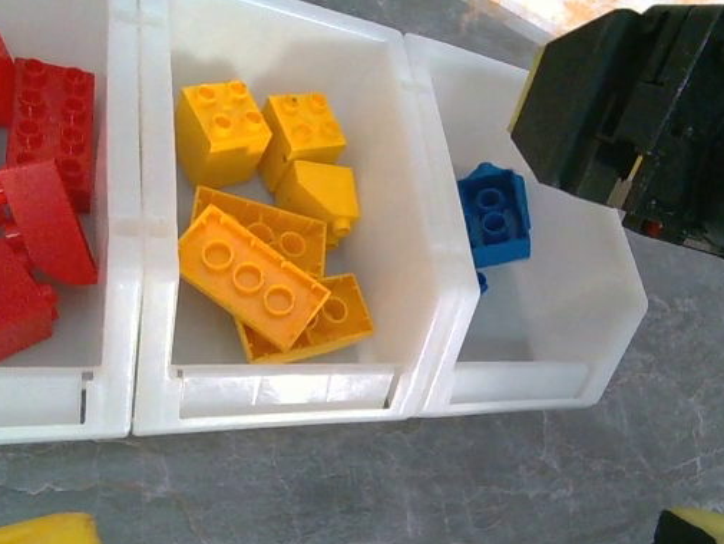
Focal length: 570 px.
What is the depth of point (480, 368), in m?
0.265
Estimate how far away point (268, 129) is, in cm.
26.3
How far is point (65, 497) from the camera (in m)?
0.213
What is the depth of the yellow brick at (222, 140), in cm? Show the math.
Real span ≈ 4.6 cm
Endpoints: (216, 84), (228, 184)
Span in pixels = √((228 - 216)² + (184 - 84)²) = 101 px
Distance from the camera = focal length · real span / span in pixels = 570 · 4.6 / 101 = 26.0 cm
